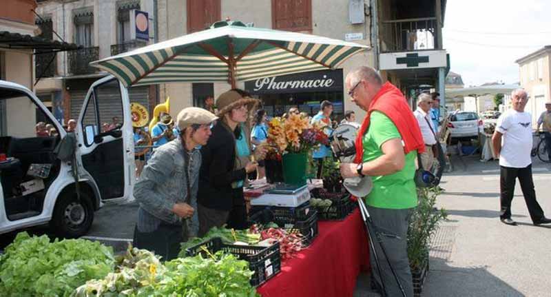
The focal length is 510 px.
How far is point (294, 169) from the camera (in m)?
4.60
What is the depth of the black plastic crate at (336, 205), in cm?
442.6
